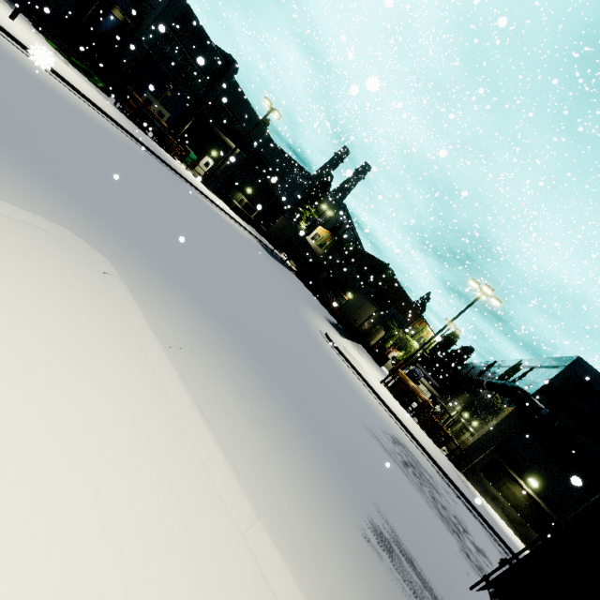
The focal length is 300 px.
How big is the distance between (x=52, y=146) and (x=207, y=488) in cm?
950

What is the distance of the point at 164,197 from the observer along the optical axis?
13828 mm

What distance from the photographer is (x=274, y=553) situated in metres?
3.36

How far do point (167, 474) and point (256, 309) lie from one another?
8.70 m

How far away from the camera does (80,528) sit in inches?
87.6

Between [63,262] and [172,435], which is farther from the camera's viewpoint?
[63,262]

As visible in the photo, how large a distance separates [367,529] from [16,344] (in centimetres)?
658

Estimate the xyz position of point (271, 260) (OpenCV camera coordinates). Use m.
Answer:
(-2.84, -3.95, 29.75)

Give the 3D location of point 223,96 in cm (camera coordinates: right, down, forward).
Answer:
(-829, -2211, 3253)

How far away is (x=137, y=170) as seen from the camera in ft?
44.7

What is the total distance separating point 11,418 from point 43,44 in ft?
88.9

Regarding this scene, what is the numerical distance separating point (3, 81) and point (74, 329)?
34.2ft

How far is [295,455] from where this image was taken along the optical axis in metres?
5.92

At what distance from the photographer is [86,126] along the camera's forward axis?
12445mm

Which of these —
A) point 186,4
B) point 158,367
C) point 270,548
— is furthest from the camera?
point 186,4

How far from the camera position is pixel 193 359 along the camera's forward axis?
5.63 meters

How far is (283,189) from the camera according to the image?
70688 millimetres

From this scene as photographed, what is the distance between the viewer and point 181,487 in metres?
3.12

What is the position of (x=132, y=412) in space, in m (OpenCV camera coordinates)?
(-1.86, 1.25, 3.33)

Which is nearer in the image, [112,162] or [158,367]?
[158,367]

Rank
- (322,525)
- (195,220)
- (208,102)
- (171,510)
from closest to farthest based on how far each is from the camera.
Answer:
1. (171,510)
2. (322,525)
3. (195,220)
4. (208,102)

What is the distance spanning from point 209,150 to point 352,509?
1318 inches

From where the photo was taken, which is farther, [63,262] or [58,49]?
[58,49]
